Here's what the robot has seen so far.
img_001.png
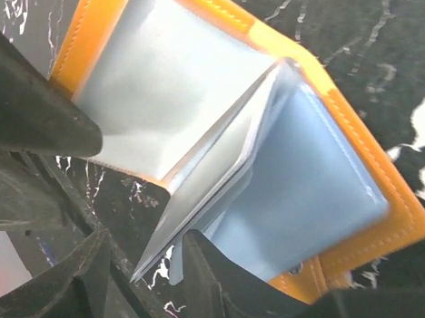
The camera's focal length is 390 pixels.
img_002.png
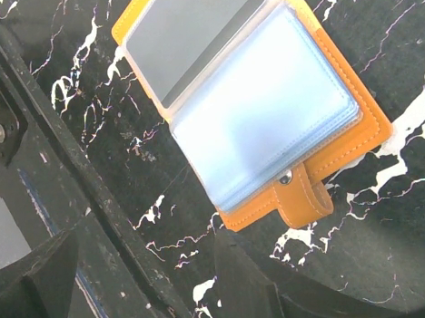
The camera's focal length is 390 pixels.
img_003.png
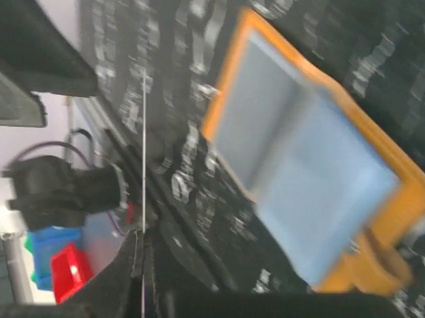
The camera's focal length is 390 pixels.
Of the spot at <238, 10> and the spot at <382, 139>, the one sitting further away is the spot at <238, 10>.
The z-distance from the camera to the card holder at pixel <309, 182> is 0.220 m.
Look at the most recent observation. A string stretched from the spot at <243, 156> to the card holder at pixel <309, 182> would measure 0.063 m.
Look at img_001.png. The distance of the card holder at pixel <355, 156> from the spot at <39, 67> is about 0.266 m.
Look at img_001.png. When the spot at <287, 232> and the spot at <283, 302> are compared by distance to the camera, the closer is the spot at <283, 302>.
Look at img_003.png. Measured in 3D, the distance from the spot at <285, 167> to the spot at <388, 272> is 0.077 m.
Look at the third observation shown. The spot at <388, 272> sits 0.187 m from the camera.
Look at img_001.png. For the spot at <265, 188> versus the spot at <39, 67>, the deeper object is the spot at <39, 67>.
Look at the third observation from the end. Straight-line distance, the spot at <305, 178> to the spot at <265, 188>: 0.016 m.
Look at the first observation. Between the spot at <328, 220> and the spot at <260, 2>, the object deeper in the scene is the spot at <260, 2>.
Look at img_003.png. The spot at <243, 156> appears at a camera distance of 0.273 m.
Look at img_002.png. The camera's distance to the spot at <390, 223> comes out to 0.191 m.
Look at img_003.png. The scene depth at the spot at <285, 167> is 0.236 m.
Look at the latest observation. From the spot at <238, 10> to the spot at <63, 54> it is 0.122 m.
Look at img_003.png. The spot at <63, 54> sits 0.212 m from the camera.
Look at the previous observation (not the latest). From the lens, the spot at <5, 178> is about 0.405 m away.
